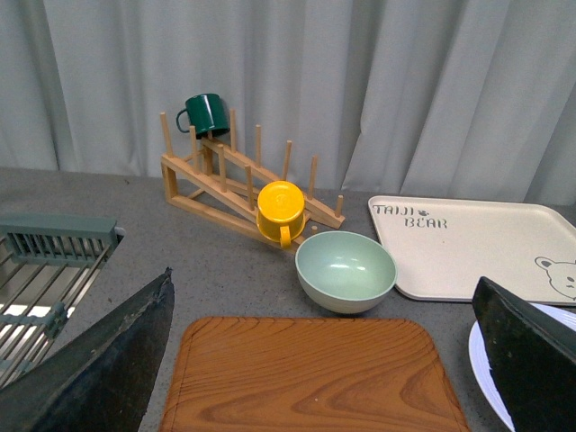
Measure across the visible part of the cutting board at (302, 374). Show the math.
Physical size ≈ 30.1 cm
Endpoints: (174, 374), (445, 374)
Apparent size = 445 - 174 = 271 px
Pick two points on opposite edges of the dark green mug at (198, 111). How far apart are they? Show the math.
Physical size ≈ 7.1 cm
Endpoints: (194, 96), (205, 134)
Apparent size = sqrt((205 - 194)^2 + (134 - 96)^2) = 40 px
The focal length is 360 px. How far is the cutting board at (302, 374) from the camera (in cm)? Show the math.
Depth = focal length * physical size / apparent size = 360 * 30.1 / 271 = 40.0 cm
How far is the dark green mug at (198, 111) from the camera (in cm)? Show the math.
Depth = focal length * physical size / apparent size = 360 * 7.1 / 40 = 63.9 cm
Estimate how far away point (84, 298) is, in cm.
48.2
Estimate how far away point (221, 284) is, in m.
0.51
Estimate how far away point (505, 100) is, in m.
0.66
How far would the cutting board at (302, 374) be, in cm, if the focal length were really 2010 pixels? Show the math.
Depth = focal length * physical size / apparent size = 2010 * 30.1 / 271 = 223.3 cm
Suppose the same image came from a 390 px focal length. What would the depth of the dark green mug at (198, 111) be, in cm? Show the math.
Depth = focal length * physical size / apparent size = 390 * 7.1 / 40 = 69.2 cm
